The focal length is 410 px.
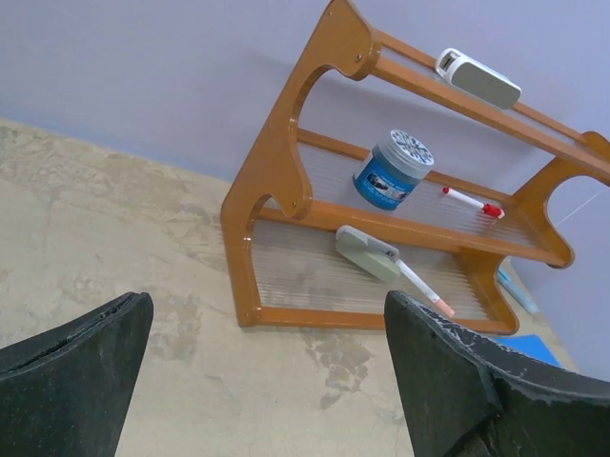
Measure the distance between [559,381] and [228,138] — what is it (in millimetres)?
545

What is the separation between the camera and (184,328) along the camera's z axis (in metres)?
0.421

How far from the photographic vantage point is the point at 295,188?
1.301ft

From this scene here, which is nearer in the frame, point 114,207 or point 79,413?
point 79,413

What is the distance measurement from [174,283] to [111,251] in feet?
0.249

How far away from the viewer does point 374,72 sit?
0.345 meters

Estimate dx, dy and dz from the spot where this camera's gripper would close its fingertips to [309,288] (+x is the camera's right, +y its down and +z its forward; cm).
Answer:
(1.9, 5.5, 40.3)

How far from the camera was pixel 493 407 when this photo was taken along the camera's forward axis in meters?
0.072

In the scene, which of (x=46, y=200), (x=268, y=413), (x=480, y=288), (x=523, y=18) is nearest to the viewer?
(x=268, y=413)

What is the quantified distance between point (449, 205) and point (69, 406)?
55.3 cm

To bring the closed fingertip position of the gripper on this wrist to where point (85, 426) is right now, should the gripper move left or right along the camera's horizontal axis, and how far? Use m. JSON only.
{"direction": "left", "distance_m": 0.040}

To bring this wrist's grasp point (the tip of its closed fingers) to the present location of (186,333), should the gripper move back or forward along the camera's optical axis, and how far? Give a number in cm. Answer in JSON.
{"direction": "forward", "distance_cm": 27.1}

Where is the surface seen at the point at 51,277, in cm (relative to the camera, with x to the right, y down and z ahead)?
(-24.7, 4.8, 38.6)

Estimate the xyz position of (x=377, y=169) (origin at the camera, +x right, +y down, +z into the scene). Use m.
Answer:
(0.079, -0.064, 0.451)

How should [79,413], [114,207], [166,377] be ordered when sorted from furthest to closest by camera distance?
[114,207], [166,377], [79,413]

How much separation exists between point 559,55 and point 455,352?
0.622 metres

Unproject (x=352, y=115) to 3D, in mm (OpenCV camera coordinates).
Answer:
(65, -158, 577)

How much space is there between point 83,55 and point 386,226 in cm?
39.6

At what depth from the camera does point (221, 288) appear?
0.480 metres

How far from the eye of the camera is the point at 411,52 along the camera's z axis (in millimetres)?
444

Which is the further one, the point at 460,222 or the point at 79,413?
the point at 460,222

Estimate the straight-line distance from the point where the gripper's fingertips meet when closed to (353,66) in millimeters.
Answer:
262

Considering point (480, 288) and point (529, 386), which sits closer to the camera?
point (529, 386)

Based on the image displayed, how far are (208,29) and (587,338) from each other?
830mm

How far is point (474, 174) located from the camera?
0.709 m

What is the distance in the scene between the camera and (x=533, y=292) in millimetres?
886

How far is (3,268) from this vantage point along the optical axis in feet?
1.207
